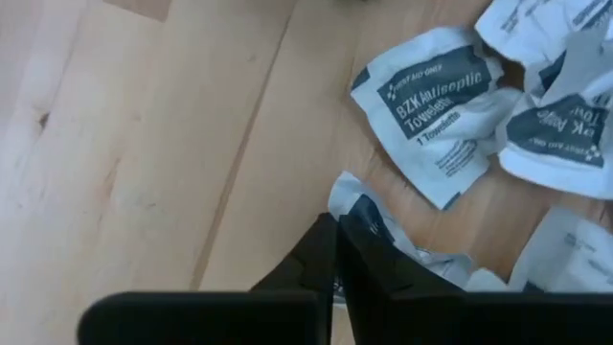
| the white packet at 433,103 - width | 2 in. |
